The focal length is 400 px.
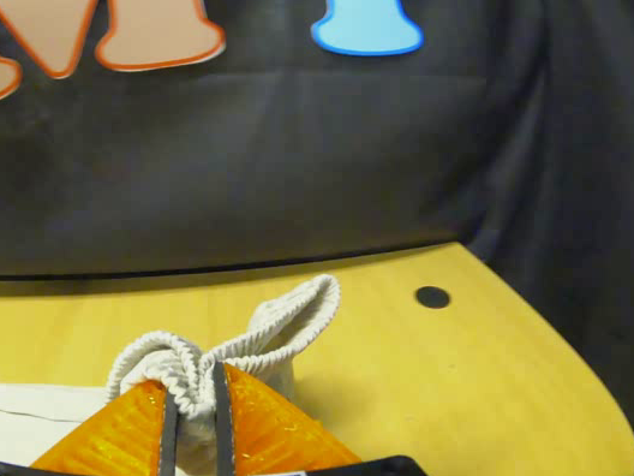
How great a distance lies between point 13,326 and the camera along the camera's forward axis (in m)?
0.39

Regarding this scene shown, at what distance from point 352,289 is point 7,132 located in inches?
20.42

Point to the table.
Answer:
(501, 405)

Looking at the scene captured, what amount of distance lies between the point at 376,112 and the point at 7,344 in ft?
1.97

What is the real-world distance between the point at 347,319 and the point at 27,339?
0.42 m

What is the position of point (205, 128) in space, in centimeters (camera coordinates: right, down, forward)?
(-12.7, -14.9, 42.7)

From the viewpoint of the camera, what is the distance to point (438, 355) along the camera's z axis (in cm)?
44.7

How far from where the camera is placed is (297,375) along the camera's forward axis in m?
0.41

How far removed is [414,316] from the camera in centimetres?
51.5

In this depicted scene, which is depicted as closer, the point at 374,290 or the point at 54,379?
the point at 54,379

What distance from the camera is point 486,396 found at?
1.248ft

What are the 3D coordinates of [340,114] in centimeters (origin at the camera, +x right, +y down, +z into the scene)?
(3.8, -17.9, 48.5)

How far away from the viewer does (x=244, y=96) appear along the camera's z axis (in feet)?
1.41

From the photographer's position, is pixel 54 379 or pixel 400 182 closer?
pixel 54 379

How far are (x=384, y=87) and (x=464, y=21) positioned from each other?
0.21 metres

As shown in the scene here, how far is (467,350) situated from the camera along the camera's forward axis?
1.492ft

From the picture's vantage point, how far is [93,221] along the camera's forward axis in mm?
429

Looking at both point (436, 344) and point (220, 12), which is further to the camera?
point (436, 344)

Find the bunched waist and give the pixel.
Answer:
(213,351)
